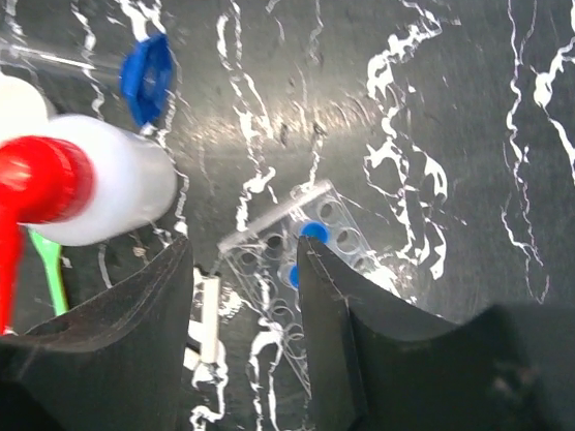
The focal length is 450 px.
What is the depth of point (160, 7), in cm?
29.4
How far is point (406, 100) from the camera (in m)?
0.291
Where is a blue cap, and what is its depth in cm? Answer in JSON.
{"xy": [146, 73], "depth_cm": 25.8}
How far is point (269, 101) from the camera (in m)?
0.293
